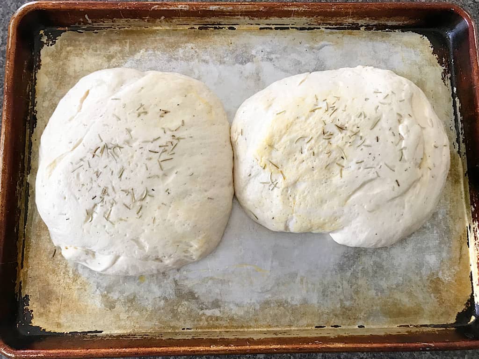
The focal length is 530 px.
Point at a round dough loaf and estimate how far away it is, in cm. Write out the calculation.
Location: (340, 156)
Edge pixels: (233, 148), (447, 162)
Span in pixels = √((447 − 233)² + (162 − 148)²) = 214 px
Physical span ≈ 20.0 cm
Depth = focal length × physical span / span in pixels = 530 × 20.0 / 214 = 49.5 cm
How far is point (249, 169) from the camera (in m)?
0.506
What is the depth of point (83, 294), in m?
0.539
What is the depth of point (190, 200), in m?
0.493
